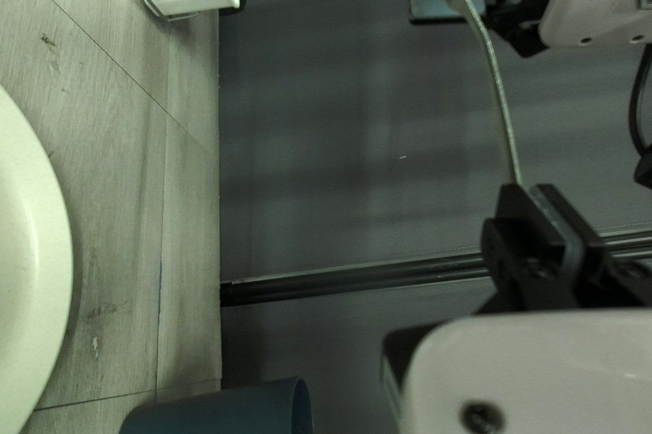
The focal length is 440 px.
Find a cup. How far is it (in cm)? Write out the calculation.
Location: (223, 411)
Edges: (143, 405), (310, 405)
Span in the image = 310 − 143 = 167 px
Actual span ≈ 14.9 cm
Distance = focal length × actual span ÷ span in the image = 440 × 14.9 ÷ 167 = 39.3 cm
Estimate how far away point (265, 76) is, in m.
0.758
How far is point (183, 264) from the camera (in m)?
0.517
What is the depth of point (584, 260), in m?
0.122
